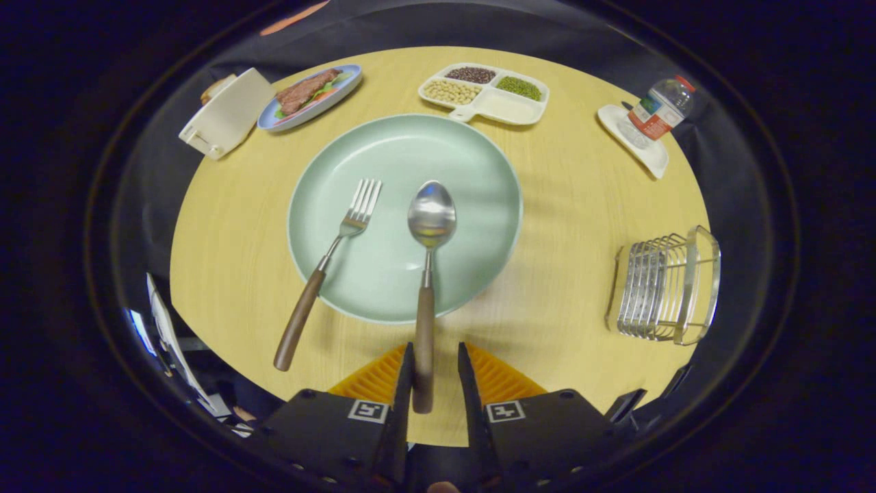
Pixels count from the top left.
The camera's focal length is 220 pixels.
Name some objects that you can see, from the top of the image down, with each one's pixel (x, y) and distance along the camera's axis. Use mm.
- white divided dish: [491, 103]; 206 mm
- fork with brown handle: [357, 218]; 186 mm
- light green plate: [374, 274]; 178 mm

